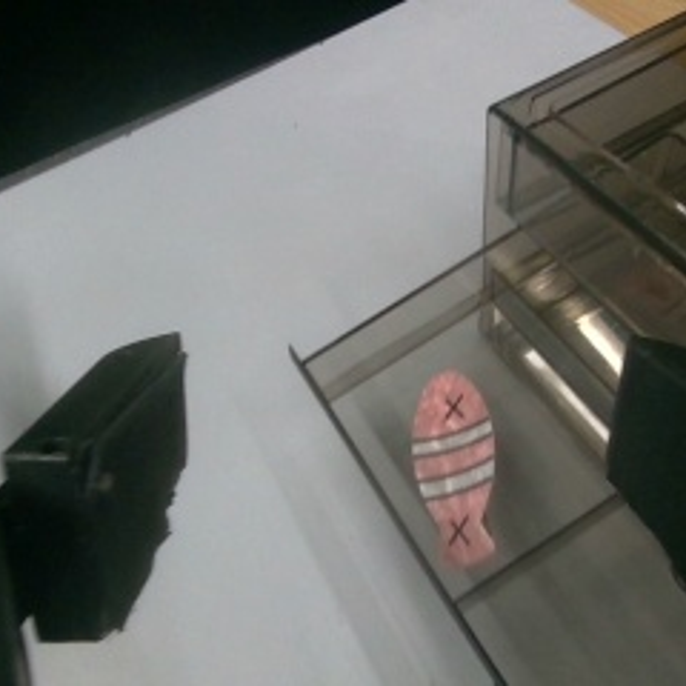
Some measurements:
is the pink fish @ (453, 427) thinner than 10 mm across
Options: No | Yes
No

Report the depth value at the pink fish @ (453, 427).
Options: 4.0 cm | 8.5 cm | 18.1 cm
18.1 cm

